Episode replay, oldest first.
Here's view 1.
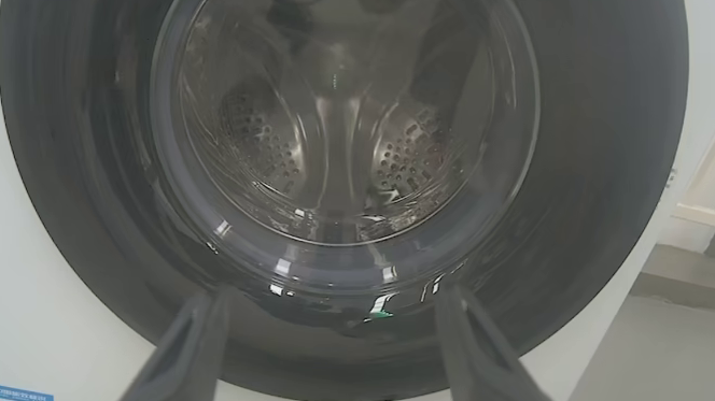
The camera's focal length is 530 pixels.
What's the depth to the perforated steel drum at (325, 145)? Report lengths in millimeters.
448 millimeters
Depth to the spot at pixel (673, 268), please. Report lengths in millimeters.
1391 millimeters
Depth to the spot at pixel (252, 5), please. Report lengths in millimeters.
381 millimeters
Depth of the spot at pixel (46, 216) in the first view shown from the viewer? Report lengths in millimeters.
389 millimeters
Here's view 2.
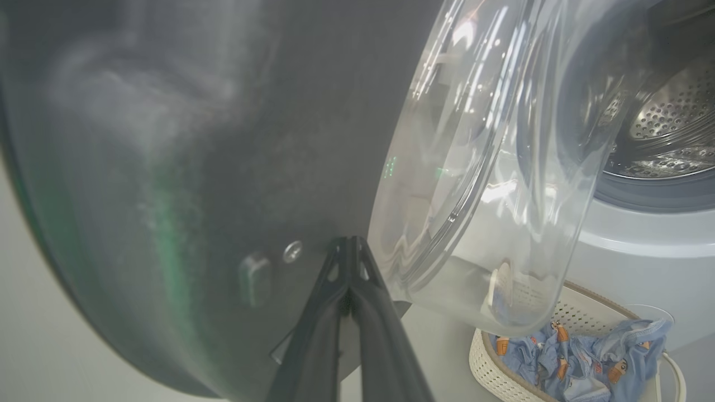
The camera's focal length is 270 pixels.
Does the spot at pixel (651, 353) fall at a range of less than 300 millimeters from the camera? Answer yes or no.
No
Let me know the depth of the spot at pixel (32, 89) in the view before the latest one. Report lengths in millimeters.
354 millimeters
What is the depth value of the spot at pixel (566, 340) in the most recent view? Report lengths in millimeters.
470 millimeters
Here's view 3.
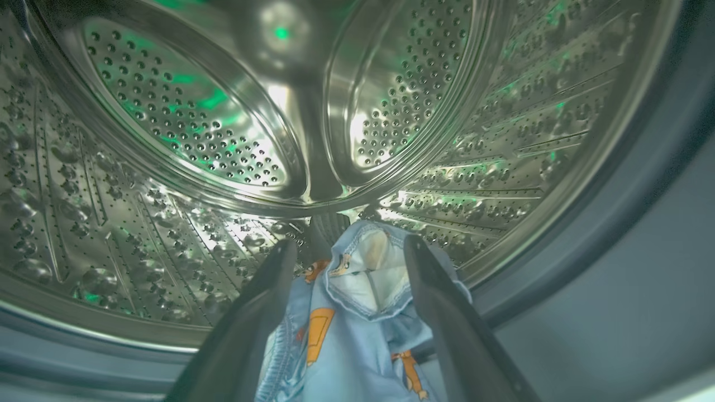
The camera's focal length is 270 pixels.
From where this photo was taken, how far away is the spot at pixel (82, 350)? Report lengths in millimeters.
139 millimeters
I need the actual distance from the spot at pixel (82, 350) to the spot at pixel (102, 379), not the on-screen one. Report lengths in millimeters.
19 millimeters
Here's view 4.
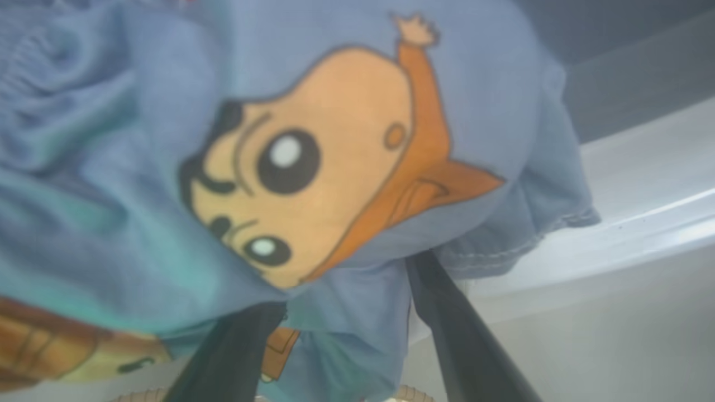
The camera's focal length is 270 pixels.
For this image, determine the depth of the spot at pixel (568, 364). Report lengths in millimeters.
376 millimeters
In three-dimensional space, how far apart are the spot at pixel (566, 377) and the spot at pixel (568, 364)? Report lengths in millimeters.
17 millimeters
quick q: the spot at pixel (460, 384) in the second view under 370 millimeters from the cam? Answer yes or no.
No
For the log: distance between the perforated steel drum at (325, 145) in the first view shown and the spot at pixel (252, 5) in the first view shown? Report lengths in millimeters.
125 millimeters
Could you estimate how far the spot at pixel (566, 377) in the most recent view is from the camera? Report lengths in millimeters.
368 millimeters
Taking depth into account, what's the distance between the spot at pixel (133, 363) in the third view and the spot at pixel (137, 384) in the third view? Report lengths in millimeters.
13 millimeters
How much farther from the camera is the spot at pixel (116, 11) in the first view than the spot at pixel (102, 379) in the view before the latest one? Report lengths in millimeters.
211 millimeters
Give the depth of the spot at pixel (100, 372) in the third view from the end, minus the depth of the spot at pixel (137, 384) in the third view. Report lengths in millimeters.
283 millimeters
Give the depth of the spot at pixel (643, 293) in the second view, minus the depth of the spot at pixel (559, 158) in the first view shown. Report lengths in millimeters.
78 millimeters
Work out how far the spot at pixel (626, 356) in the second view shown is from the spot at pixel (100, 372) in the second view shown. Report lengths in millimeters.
857 millimeters
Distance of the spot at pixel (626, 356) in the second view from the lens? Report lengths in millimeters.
414 millimeters
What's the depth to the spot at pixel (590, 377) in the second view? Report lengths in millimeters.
432 millimeters
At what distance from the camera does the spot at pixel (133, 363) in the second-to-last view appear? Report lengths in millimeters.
157 millimeters
